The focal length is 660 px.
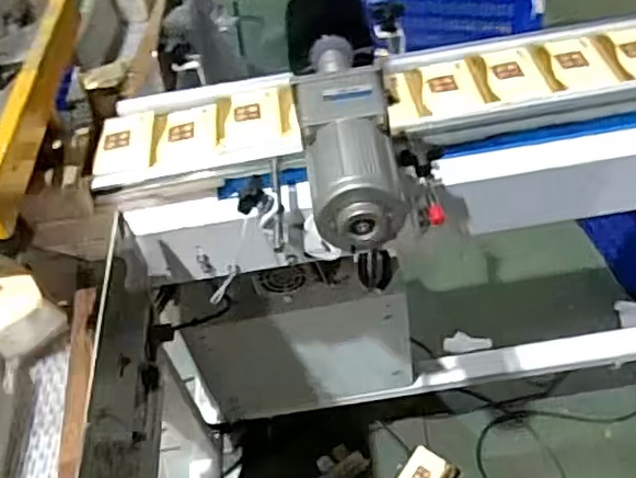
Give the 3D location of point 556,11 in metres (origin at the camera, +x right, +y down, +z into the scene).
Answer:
(0.960, -0.912, 2.662)

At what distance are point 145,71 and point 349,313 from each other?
0.511m

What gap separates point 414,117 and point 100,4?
623 mm

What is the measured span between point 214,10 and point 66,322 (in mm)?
669

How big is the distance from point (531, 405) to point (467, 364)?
311mm

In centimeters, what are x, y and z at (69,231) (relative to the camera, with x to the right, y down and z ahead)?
(-30.7, -0.8, 83.8)

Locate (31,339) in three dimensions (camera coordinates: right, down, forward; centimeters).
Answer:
(-30.9, 10.9, 72.7)

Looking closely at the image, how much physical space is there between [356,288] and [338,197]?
17.54 inches

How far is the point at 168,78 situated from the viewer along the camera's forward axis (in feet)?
3.111

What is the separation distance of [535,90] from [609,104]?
0.097 m

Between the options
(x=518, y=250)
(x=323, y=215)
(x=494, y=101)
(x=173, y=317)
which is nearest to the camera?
(x=323, y=215)

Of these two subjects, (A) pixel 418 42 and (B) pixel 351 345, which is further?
(A) pixel 418 42

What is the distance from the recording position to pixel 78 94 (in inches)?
42.13

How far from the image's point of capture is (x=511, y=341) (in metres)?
1.717

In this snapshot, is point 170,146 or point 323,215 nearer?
point 323,215

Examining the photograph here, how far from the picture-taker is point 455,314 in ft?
5.661

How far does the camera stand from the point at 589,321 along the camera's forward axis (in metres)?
1.707

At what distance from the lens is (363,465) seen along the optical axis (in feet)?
4.847

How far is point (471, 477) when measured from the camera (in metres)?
1.436

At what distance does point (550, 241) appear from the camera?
1717 mm

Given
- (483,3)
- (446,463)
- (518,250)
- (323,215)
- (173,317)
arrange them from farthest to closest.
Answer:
1. (483,3)
2. (518,250)
3. (446,463)
4. (173,317)
5. (323,215)

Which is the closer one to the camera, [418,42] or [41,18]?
[41,18]

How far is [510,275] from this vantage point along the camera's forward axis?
5.679 ft
